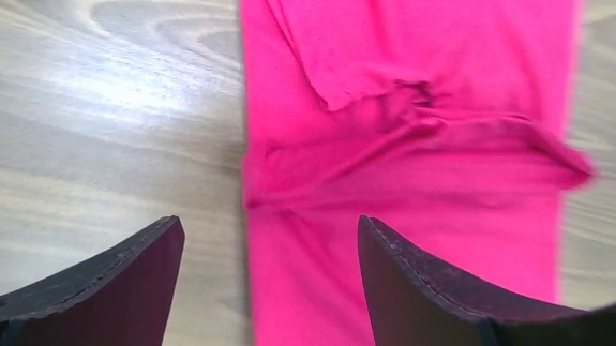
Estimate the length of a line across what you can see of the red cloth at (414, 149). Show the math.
Physical span: about 18.4 cm
Opposite edges: (245, 159), (561, 141)
Span in pixels = sqrt((561 - 245)^2 + (159 - 141)^2) = 317 px
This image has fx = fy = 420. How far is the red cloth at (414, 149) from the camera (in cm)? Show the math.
Distance = focal length * physical span / span in pixels = 420 * 18.4 / 317 = 24.4 cm
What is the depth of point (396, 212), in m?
0.25
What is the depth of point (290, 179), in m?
0.23
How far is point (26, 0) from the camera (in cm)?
21.0
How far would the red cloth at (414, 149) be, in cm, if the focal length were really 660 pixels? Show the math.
Distance = focal length * physical span / span in pixels = 660 * 18.4 / 317 = 38.3 cm
